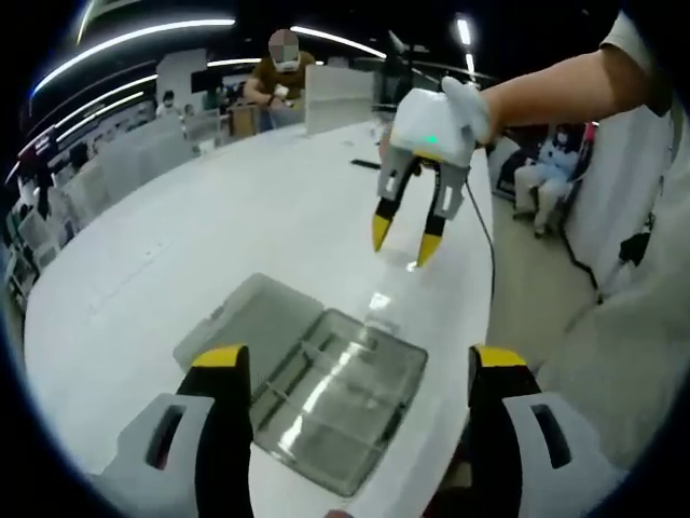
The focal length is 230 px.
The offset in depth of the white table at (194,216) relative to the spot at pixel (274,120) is -78.2cm.
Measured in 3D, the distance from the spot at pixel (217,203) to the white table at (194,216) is 6.9cm.
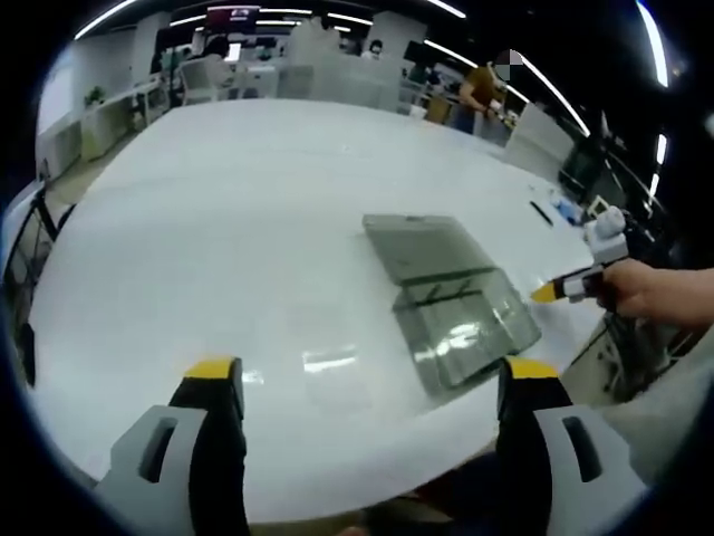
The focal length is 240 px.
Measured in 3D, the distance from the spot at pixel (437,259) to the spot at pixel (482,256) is 7.7cm.
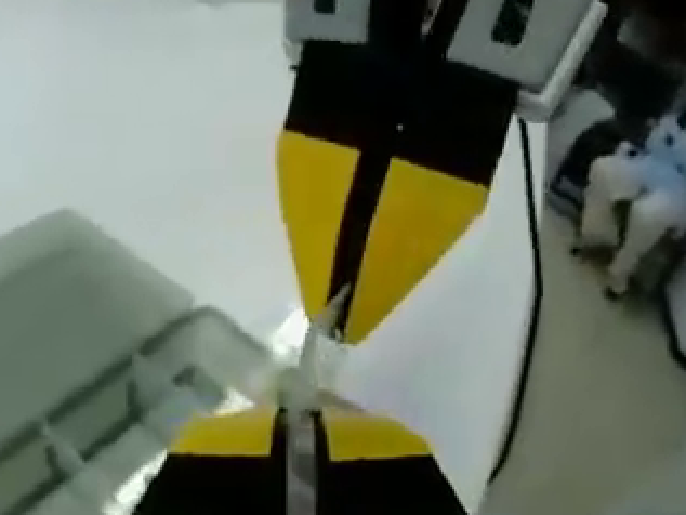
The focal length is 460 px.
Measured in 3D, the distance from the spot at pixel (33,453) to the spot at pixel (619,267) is 271.5cm.
